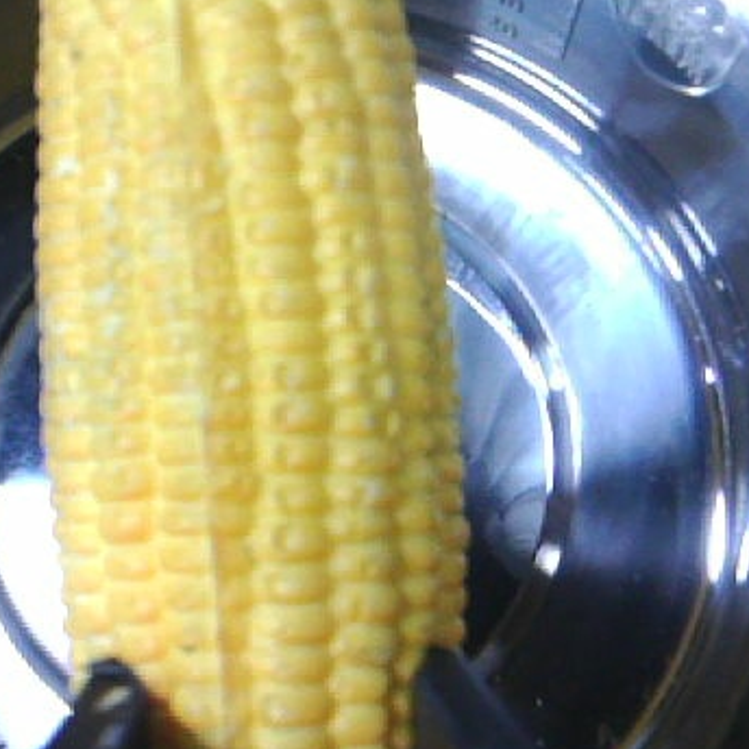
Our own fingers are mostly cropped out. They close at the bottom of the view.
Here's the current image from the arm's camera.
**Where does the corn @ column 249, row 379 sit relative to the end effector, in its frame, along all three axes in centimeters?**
0.2 to the left; 4.3 up; 0.7 back

